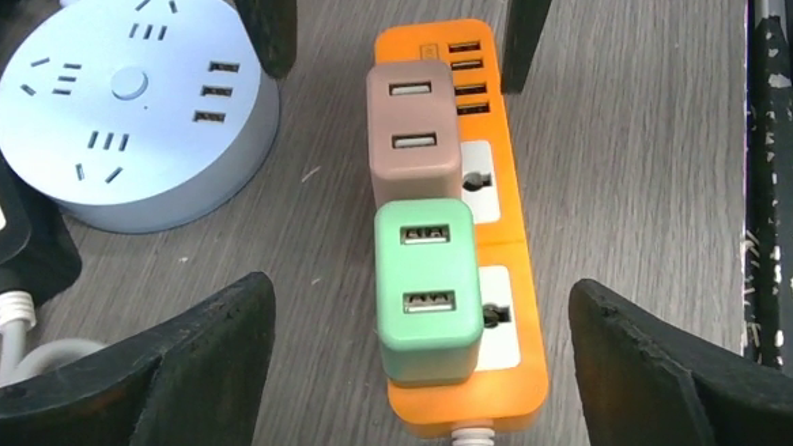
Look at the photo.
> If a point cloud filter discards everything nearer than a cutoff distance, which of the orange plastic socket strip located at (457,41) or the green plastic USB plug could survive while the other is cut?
the orange plastic socket strip
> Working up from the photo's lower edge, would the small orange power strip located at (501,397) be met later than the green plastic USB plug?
no
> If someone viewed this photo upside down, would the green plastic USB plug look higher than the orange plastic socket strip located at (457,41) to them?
yes
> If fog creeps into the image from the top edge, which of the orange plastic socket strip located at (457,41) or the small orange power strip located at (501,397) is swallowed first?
the orange plastic socket strip
